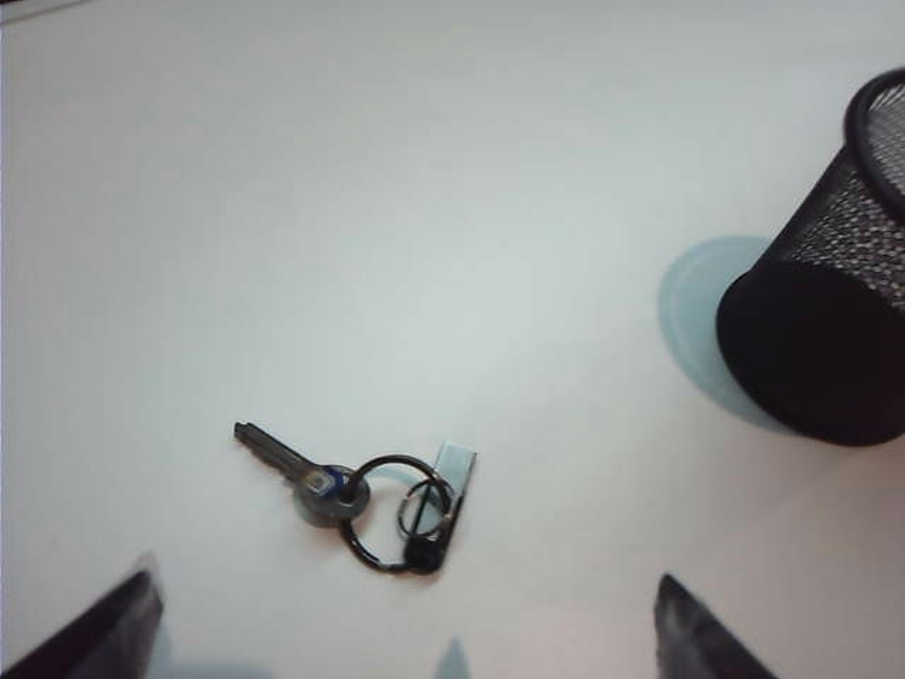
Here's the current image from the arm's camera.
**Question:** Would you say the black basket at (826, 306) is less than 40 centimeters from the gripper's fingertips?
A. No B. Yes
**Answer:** B

